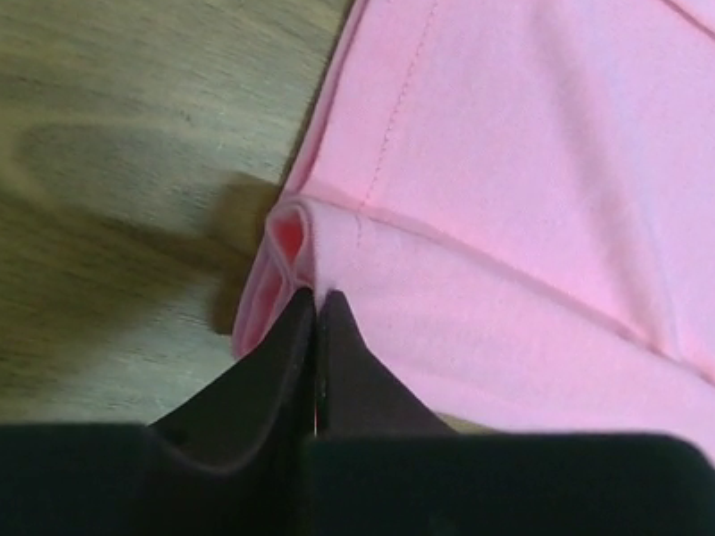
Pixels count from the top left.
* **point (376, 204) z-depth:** 6.9 inches
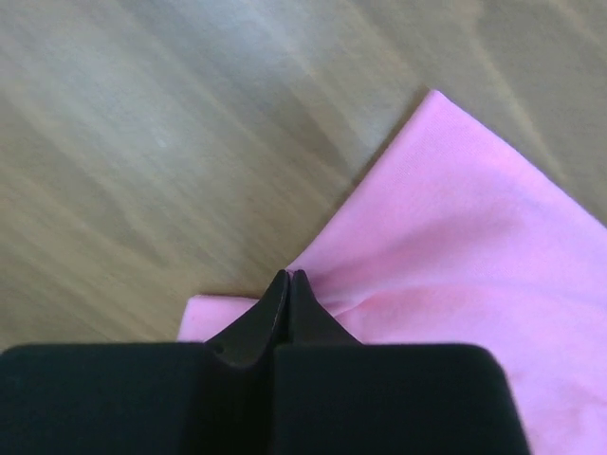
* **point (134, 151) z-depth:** 5.5 inches
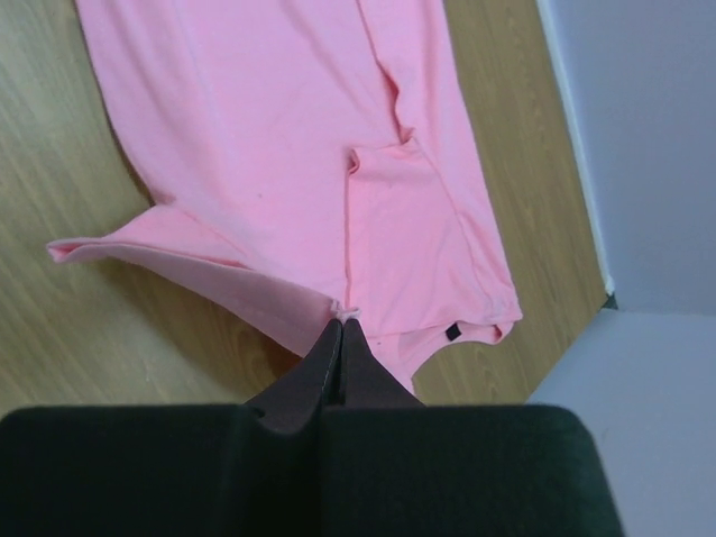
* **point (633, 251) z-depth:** 25.6 inches
